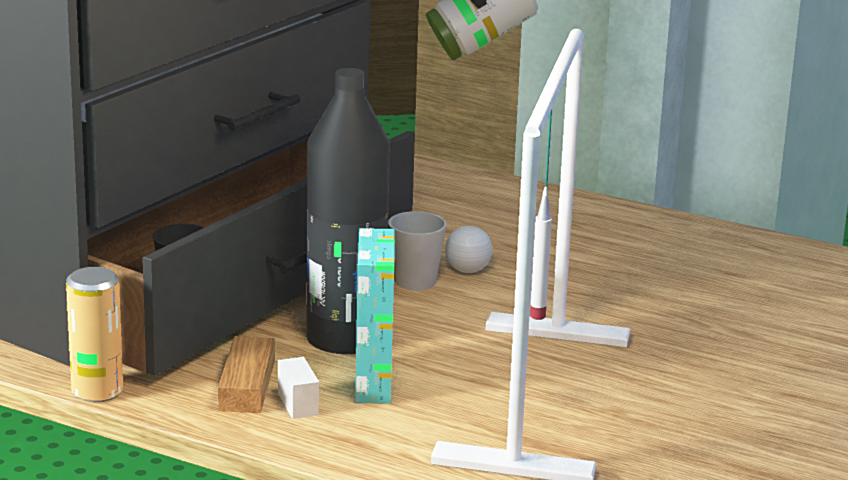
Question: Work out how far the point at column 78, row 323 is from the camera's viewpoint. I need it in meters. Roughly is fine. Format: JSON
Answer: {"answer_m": 2.0}

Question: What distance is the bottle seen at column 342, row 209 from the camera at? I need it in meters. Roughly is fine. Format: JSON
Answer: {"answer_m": 2.0}

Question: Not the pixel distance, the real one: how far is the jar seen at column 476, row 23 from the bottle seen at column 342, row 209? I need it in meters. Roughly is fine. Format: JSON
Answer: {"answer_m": 0.5}

